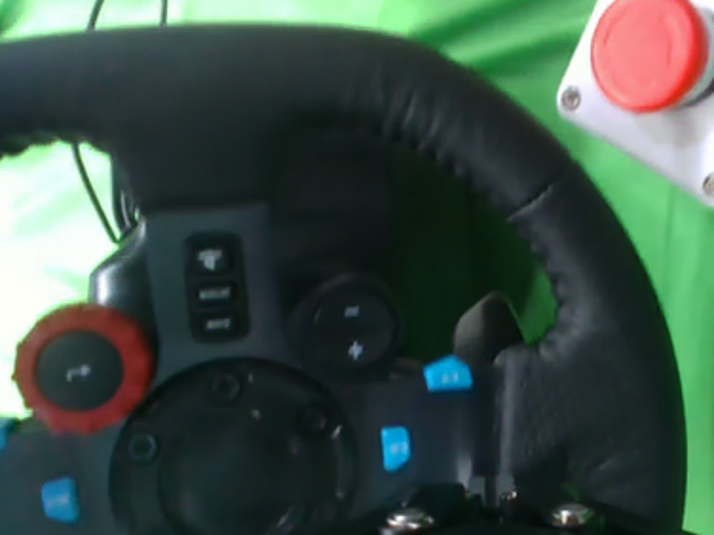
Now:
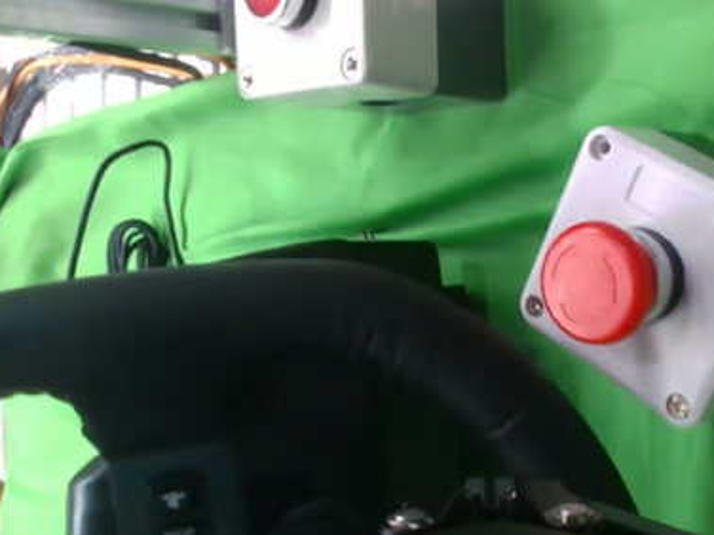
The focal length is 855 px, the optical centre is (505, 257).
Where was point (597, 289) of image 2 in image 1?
[651, 51]
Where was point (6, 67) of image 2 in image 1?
out of view
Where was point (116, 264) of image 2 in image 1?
hidden
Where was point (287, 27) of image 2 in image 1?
out of view
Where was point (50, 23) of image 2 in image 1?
out of view
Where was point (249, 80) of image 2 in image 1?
out of view
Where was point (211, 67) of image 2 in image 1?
out of view
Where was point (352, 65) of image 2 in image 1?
out of view
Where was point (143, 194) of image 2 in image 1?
hidden
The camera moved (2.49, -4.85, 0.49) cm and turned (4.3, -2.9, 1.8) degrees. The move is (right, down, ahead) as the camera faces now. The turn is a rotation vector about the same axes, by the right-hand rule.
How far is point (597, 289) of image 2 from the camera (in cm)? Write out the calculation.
In image 1: (651, 51)
Lens distortion: small
With the camera's turn undone = (651, 51) rotated by (-4.3, 2.9, -1.8) degrees = (688, 111)
Disparity in y = 111 − 289 = -178 px
Pixels from centre = 111 − 257 = -146 px
Depth = (focal length × move down − pixels from centre × move ahead) ÷ disparity = (855 × (-4.85) − (-146) × 0.49) ÷ (-178) = (-4146.75 − (-71.54)) ÷ (-178) = -4075.21 ÷ (-178) = 22.9 cm
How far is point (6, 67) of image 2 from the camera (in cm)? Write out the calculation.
In image 1: out of view, so can't triangulate
Estimated depth ≈ 62.2 cm
